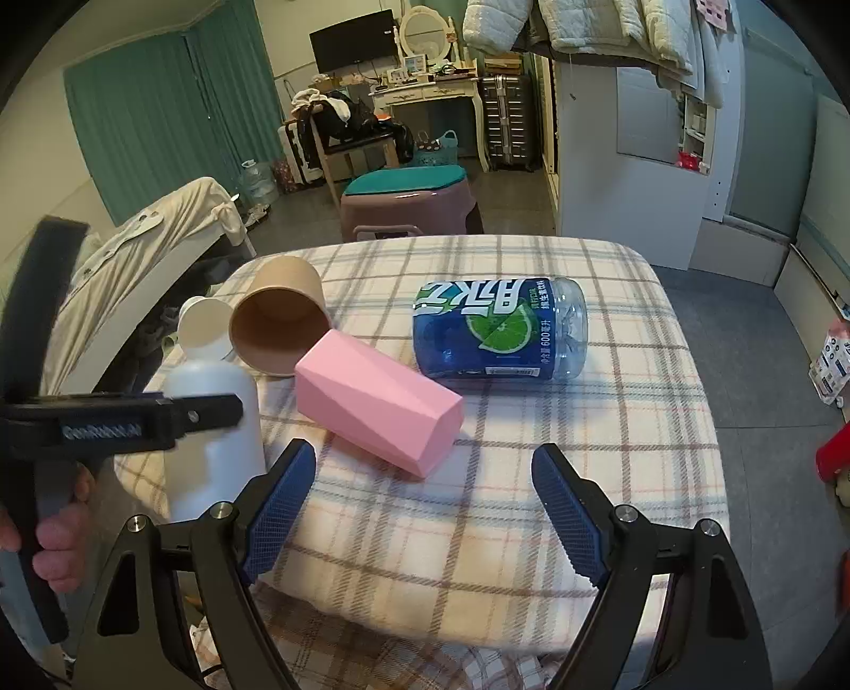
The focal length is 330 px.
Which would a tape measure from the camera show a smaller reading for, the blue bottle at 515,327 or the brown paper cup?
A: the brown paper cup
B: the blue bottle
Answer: B
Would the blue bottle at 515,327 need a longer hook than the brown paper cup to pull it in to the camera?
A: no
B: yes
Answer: A
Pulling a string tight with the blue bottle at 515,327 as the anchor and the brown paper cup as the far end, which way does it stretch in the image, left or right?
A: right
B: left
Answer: B
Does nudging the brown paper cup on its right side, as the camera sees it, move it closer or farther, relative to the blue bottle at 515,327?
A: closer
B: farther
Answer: B
